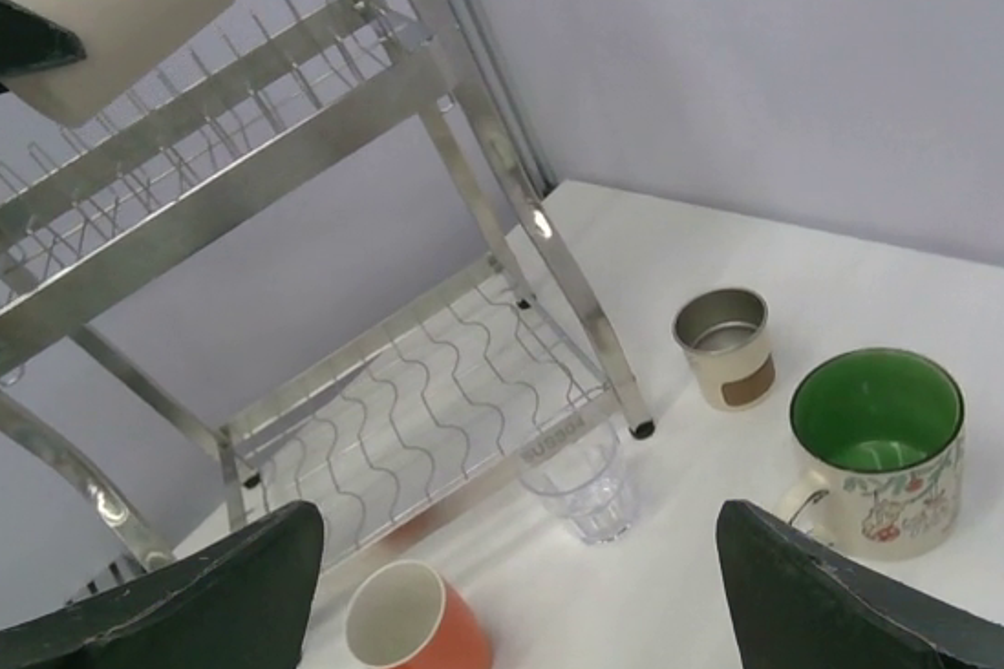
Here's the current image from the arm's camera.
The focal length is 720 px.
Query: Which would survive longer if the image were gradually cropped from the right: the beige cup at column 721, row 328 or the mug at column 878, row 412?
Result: The beige cup.
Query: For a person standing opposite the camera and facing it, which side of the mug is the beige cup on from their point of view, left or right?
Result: Right.
